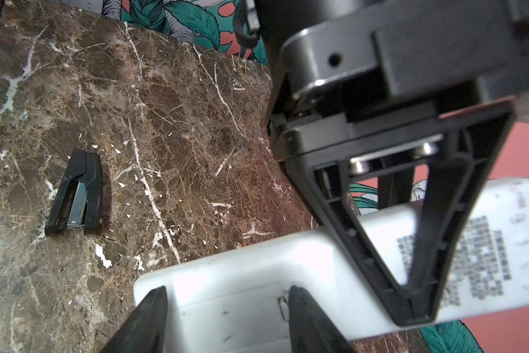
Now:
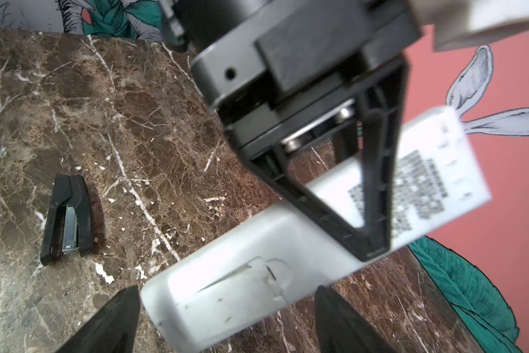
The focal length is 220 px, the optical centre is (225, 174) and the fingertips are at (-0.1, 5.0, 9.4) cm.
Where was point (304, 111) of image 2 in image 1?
[385, 133]
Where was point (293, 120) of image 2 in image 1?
[371, 140]
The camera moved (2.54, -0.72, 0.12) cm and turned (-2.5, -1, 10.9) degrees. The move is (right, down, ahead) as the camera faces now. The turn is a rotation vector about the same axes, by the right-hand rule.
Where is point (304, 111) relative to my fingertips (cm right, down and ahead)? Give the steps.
Same point in image 1: (385, 133)
Lens distortion: small
Without the rotation = (385, 133) rotated by (2.5, 1, -10.9) degrees = (381, 92)
Shift in x = 381 - 304 = 77 px
Pixels from centre = 381 - 225 = 156 px
Depth = (focal length * move right - pixels from centre * move ahead) / shift = (220 * 2.54 - 156 * 0.12) / 77 = (558.8 - 18.72) / 77 = 540.08 / 77 = 7.0 cm
Right of the camera = (x - centre x) * depth / focal length = (304 - 225) * 7.0 / 220 = 2.5 cm
Down from the camera = (y - centre y) * depth / focal length = (111 - 174) * 7.0 / 220 = -2.0 cm
Offset = (right, down, depth) - fingertips = (2.5, -2.0, 7.0) - (-0.1, 5.0, 9.4) = (2.6, -7.0, -2.4) cm
Would closing now pinch that exact spot? no
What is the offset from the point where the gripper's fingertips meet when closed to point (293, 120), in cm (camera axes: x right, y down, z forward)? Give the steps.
Same point in image 1: (371, 140)
Lens distortion: small
Without the rotation = (371, 140) rotated by (2.5, 1, -10.9) degrees = (368, 102)
Shift in x = 368 - 293 = 75 px
Pixels from centre = 368 - 225 = 143 px
Depth = (focal length * move right - pixels from centre * move ahead) / shift = (220 * 2.54 - 143 * 0.12) / 75 = (558.8 - 17.16) / 75 = 541.64 / 75 = 7.2 cm
Right of the camera = (x - centre x) * depth / focal length = (293 - 225) * 7.2 / 220 = 2.2 cm
Down from the camera = (y - centre y) * depth / focal length = (120 - 174) * 7.2 / 220 = -1.8 cm
Offset = (right, down, depth) - fingertips = (2.2, -1.8, 7.2) - (-0.1, 5.0, 9.4) = (2.3, -6.8, -2.2) cm
Would closing now pinch that exact spot? no
